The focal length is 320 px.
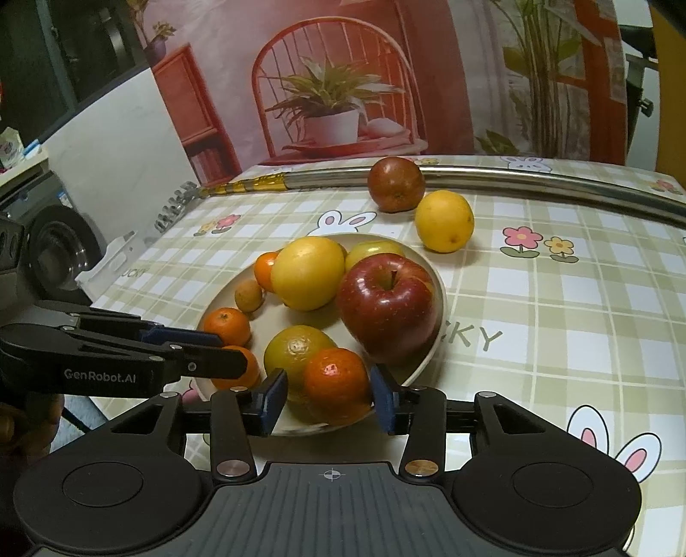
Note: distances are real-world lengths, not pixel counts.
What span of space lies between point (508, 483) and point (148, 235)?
1.54 metres

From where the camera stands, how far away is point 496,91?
49.3 cm

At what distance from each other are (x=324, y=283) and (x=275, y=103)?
2.231ft

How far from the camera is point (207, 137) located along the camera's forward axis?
2.684 ft

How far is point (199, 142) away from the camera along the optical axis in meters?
0.84

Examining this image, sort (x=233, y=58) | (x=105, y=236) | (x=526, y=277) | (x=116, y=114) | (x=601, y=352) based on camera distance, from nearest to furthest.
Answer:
(x=601, y=352) → (x=526, y=277) → (x=233, y=58) → (x=116, y=114) → (x=105, y=236)

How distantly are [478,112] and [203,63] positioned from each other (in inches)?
27.81

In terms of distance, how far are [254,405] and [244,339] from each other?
149 mm

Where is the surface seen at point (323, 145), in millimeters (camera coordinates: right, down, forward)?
(-16, -388, 741)

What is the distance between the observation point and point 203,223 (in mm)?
505

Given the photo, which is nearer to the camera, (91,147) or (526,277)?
(526,277)

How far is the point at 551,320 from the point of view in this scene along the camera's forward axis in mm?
191

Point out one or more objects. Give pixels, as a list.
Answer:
- plate (437,300)

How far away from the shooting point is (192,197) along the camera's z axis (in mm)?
637

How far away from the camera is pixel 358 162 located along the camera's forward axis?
523mm

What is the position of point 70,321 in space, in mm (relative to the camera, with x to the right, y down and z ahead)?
(-155, 13, 146)

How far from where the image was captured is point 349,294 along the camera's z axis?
7.29 inches

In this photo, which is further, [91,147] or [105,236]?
[105,236]
